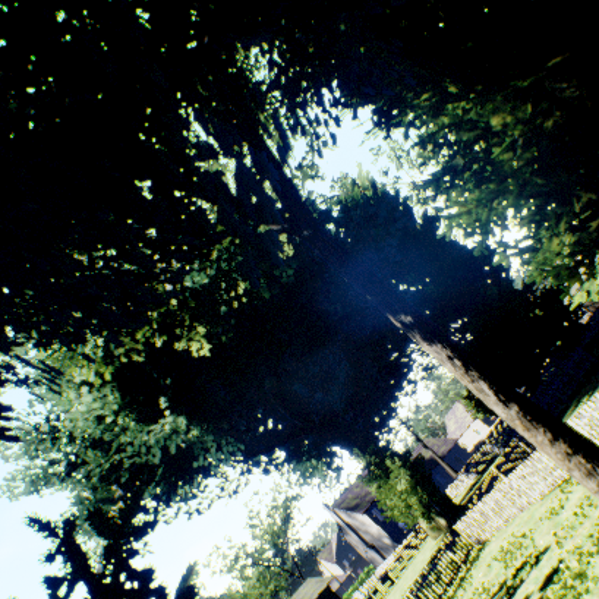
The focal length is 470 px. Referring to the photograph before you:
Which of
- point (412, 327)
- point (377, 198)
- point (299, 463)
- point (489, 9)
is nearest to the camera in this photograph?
point (412, 327)

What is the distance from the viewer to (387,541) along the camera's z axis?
5975cm

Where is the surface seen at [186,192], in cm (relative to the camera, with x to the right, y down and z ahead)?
(-114, -109, 515)

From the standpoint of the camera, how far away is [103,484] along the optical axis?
36.5 metres

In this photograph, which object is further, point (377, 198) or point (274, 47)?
point (377, 198)

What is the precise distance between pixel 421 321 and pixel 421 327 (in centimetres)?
14

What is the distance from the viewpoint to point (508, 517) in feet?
53.1

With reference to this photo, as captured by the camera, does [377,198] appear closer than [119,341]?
No

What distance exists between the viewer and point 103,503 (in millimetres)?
35883

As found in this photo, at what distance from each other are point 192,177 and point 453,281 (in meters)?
33.5

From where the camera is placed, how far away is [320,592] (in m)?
47.5

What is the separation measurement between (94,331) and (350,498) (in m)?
66.8

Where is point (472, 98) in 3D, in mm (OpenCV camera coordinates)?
(4434, -5065, 11981)

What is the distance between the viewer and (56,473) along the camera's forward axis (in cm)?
3455

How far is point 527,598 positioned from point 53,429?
39279mm

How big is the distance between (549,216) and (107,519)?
15.3 metres

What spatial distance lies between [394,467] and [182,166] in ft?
73.4

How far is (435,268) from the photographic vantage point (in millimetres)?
37314

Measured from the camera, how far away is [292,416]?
1327 inches

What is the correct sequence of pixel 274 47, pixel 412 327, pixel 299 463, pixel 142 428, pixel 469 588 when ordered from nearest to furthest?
1. pixel 274 47
2. pixel 412 327
3. pixel 469 588
4. pixel 142 428
5. pixel 299 463

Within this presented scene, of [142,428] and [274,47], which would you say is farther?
[142,428]

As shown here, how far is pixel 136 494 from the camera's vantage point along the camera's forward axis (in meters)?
3.79

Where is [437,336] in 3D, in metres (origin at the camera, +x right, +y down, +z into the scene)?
(2.97, 0.79, 9.75)
